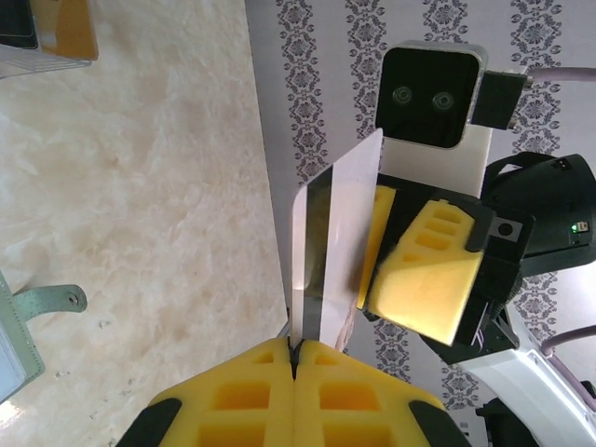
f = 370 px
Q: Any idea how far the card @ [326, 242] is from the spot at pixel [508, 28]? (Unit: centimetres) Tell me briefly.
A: Somewhere around 70 cm.
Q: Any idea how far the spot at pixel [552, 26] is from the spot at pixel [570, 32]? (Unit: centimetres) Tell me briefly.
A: Somewhere around 3 cm.
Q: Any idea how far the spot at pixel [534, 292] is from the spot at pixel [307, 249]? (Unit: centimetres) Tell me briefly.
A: Somewhere around 69 cm.
